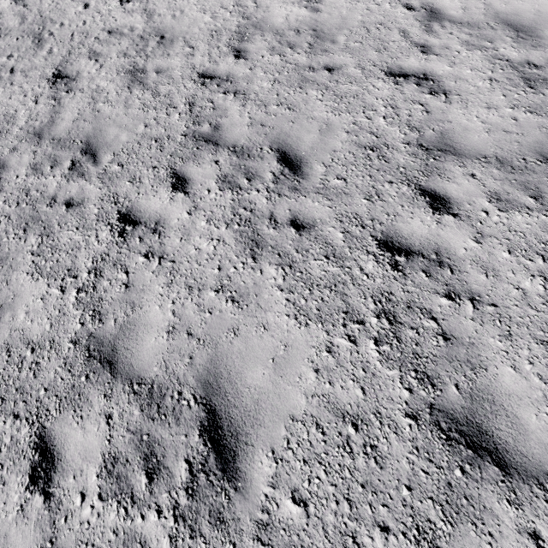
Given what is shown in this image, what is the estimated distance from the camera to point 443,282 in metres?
3.37

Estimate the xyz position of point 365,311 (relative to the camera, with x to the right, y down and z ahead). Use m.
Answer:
(1.10, 0.45, 3.31)

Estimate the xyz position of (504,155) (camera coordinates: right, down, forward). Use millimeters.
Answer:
(3556, -1828, 4223)

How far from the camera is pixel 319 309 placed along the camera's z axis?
11.1 ft

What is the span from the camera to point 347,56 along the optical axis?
5992 millimetres

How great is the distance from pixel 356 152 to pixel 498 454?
4324mm

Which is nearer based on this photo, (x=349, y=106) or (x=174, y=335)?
(x=174, y=335)

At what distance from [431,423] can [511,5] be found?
9.04 meters

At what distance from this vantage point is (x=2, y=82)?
288 inches

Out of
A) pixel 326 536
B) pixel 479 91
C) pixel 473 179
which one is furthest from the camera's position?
pixel 479 91

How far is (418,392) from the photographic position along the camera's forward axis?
9.29 feet

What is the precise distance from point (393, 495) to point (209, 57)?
880 centimetres

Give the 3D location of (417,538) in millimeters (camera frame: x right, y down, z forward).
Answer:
(1212, 2233, 2316)

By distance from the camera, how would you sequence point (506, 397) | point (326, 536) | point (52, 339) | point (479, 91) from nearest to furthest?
point (326, 536) → point (506, 397) → point (52, 339) → point (479, 91)

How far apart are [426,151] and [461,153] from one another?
0.50 meters

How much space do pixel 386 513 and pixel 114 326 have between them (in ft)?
11.9

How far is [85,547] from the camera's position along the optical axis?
8.43 feet

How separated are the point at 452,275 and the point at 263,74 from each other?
5749 millimetres

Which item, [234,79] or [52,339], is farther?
[234,79]

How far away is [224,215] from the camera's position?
4.30m

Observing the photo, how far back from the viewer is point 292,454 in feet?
8.89

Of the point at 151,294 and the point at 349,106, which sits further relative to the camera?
the point at 349,106

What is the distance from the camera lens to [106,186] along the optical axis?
197 inches
